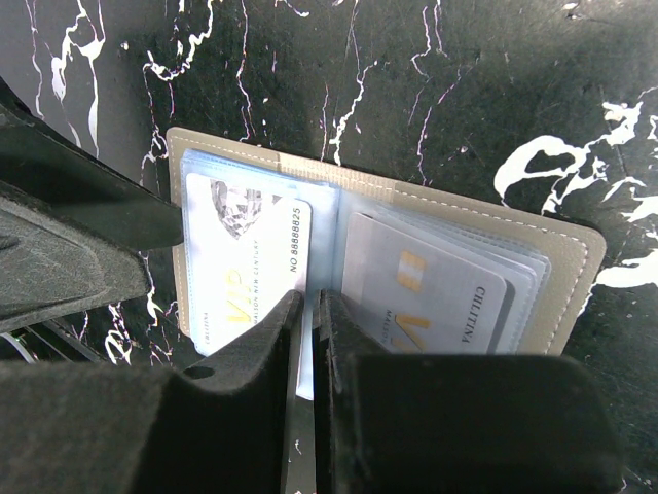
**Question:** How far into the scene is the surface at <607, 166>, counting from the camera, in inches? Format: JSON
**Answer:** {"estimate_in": 3.8}

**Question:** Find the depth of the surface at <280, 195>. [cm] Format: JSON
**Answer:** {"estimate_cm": 13.7}

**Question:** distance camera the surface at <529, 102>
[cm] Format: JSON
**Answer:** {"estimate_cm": 10.1}

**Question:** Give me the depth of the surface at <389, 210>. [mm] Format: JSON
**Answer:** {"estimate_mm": 129}

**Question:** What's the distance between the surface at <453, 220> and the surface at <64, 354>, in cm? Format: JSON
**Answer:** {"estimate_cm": 31.8}

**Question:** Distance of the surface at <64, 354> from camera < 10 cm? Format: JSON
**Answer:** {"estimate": false}

